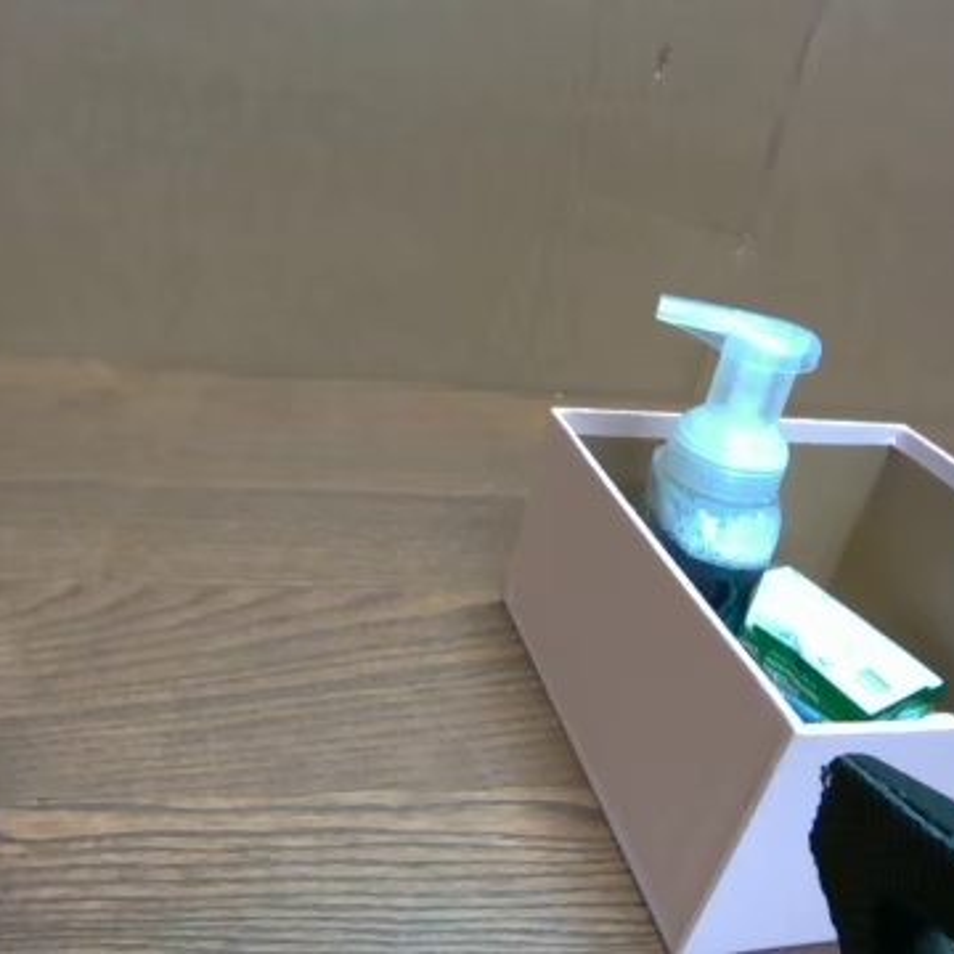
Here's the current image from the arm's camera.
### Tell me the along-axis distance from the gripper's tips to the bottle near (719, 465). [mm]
200 millimetres

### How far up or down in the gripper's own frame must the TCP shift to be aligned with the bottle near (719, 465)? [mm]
Down: 55 millimetres

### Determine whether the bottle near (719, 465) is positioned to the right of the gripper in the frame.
Yes

